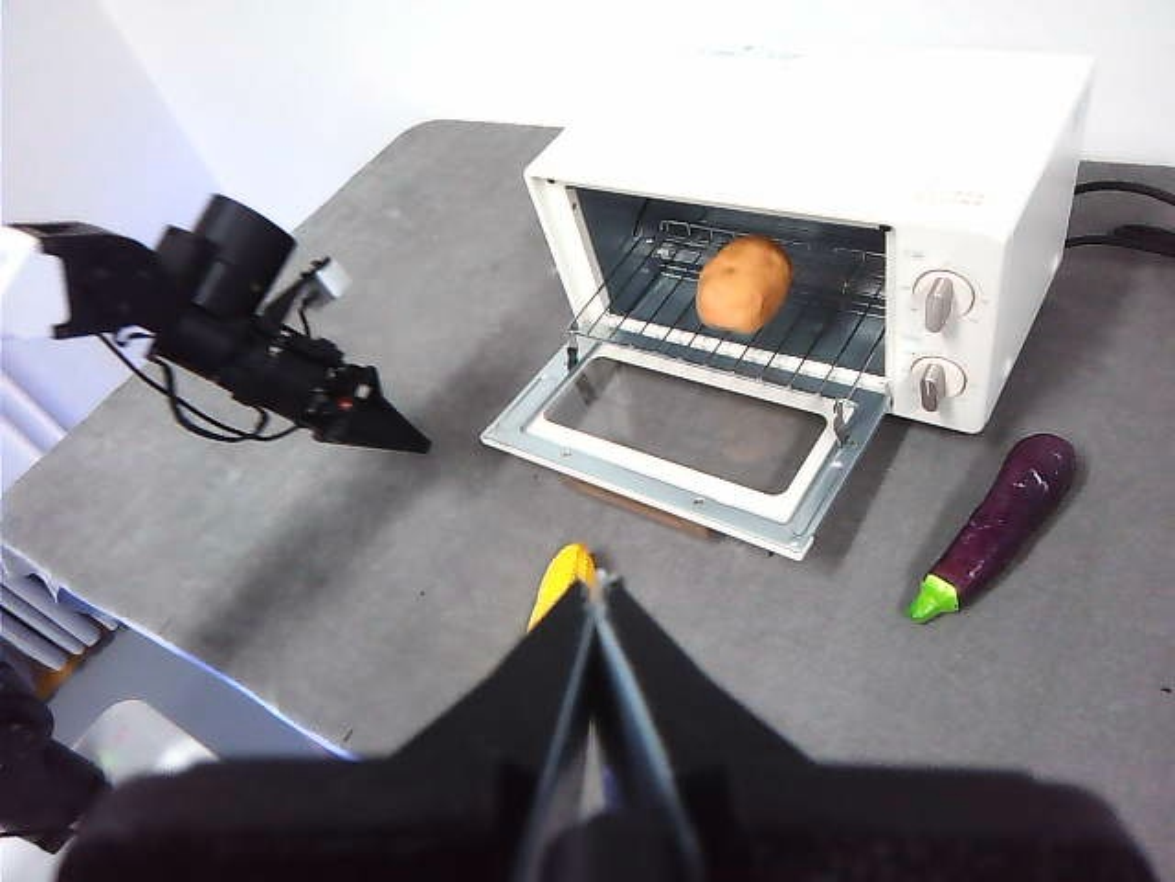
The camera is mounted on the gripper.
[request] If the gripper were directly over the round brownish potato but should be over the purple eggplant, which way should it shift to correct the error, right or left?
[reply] right
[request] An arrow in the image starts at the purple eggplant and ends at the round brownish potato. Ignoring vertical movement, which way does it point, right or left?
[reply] left
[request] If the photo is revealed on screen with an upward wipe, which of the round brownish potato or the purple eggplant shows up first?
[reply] the purple eggplant
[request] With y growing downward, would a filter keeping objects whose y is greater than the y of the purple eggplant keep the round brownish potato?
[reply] no
